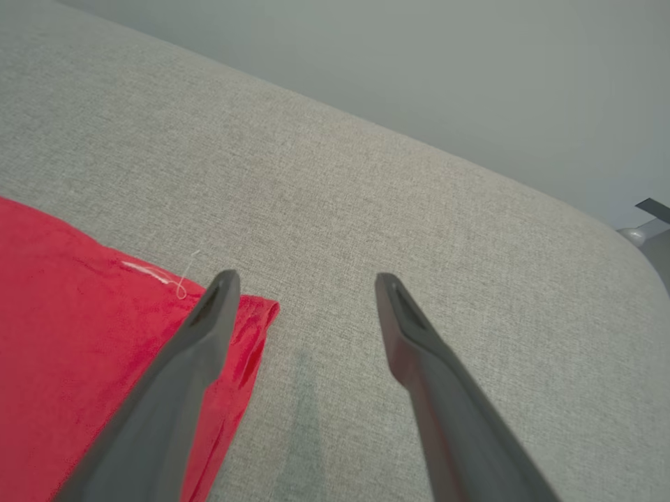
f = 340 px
<question>How much more depth does the short dark strip at (661, 209) have than the spot at pixel (20, 438) in inches? Return JSON.</question>
<answer>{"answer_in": 13.4}</answer>
<question>What depth does the camera see the spot at pixel (470, 25) at in inches? Return JSON.</question>
<answer>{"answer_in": 14.3}</answer>
<question>From where the camera stands, is the spot at pixel (3, 224) or the spot at pixel (536, 81) closer? Return JSON.</question>
<answer>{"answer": "spot at pixel (3, 224)"}</answer>
